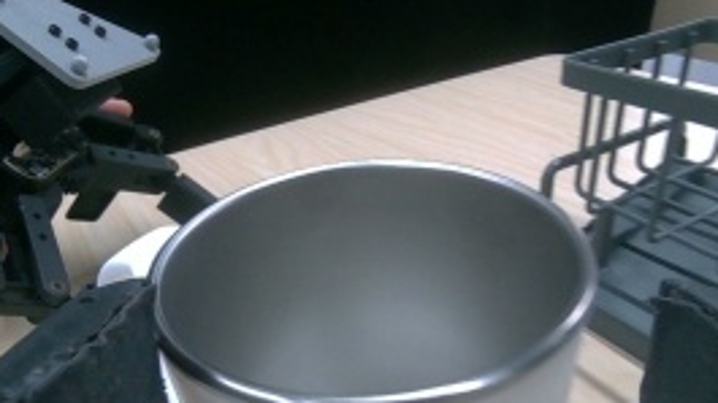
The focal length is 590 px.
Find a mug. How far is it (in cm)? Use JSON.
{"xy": [375, 288], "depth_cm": 15.9}
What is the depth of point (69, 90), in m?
0.23
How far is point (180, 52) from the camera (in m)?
0.89
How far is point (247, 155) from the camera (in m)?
0.43
